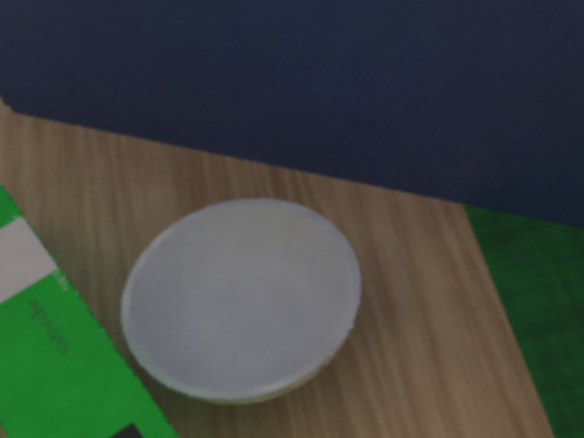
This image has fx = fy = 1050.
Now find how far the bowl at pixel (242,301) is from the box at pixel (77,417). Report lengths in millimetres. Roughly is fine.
About 90 mm.

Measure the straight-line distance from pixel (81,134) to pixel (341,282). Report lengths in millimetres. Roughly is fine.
About 166 mm.

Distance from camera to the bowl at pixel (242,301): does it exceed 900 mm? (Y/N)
N.

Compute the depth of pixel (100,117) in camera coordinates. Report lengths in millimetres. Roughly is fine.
About 489 mm.

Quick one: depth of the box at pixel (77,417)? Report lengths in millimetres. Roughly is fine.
About 352 mm.

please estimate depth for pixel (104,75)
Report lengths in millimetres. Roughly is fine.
About 462 mm.

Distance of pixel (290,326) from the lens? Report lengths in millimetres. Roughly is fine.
About 408 mm.

